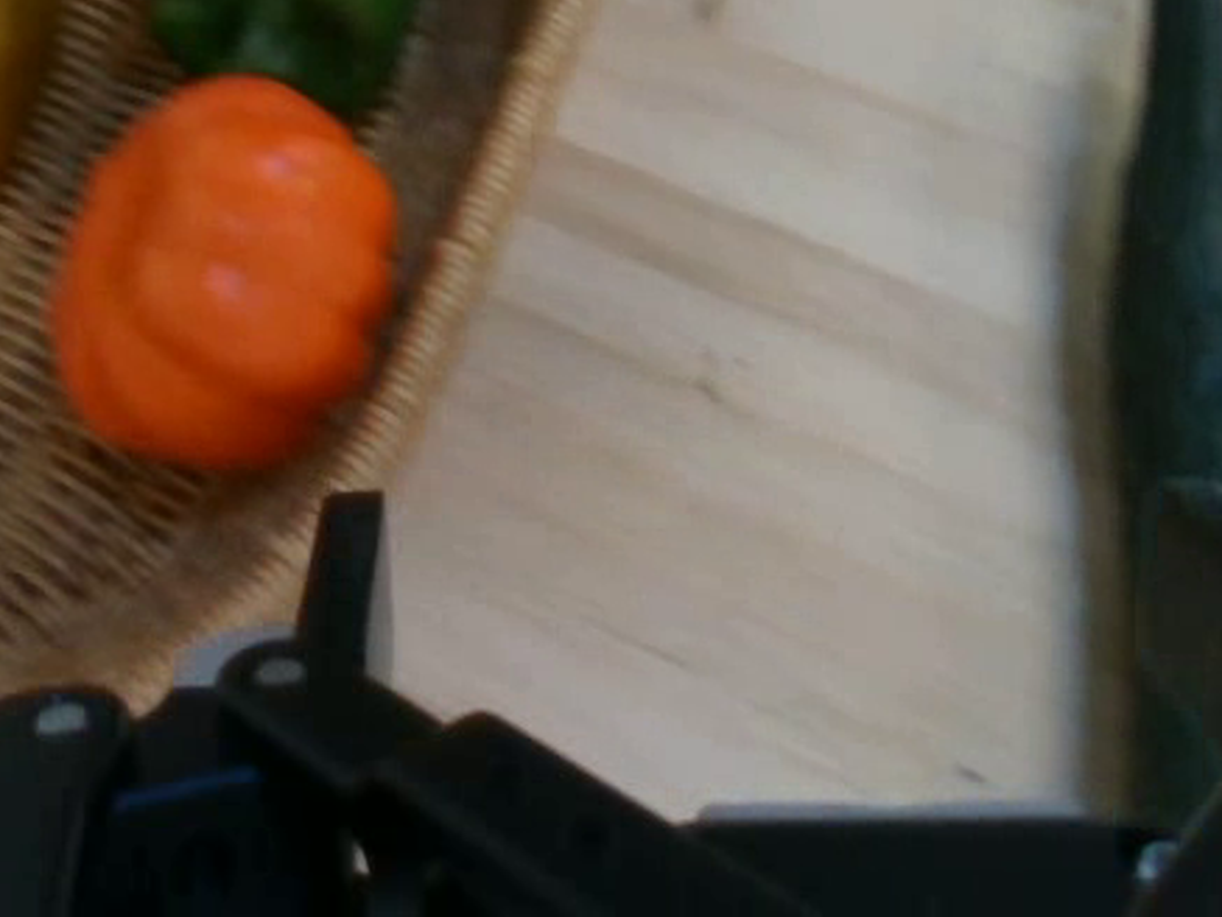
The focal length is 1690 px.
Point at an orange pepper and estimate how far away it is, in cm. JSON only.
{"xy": [225, 269], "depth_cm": 32.7}
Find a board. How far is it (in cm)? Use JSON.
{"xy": [834, 415], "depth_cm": 39.5}
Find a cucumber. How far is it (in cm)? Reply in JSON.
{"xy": [1201, 334], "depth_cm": 36.1}
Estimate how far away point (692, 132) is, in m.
0.428
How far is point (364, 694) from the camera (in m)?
0.126
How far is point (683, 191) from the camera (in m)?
0.421
